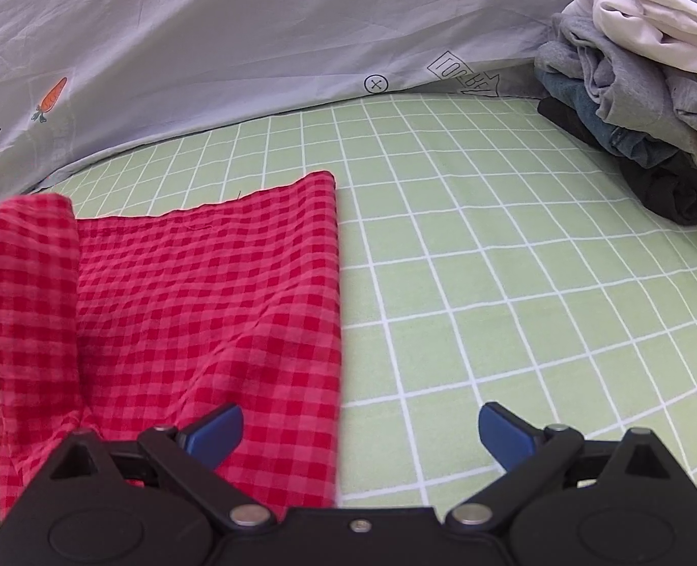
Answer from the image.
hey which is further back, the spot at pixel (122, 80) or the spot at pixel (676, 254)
spot at pixel (122, 80)
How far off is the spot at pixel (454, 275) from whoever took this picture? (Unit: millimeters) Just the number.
223
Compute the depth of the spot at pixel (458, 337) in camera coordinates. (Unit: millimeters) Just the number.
194
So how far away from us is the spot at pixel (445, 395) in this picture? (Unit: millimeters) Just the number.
173
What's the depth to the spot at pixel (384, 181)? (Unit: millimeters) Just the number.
298
